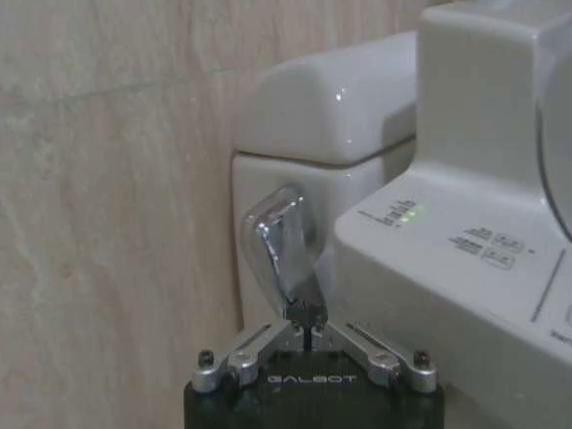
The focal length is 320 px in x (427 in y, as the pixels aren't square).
How far does the surface at (103,192) lie from the point of view of this shot? 288mm
Can you tell how far the surface at (354,300) is from the camera? 171mm
Who's farther from the camera here, the surface at (401,77) or the surface at (146,196)? the surface at (146,196)
What depth would a depth sensor at the camera report for the surface at (30,40)? 247mm
What's the camera depth reading for the surface at (318,189)? 248mm
Camera distance of the surface at (65,230)? 271mm
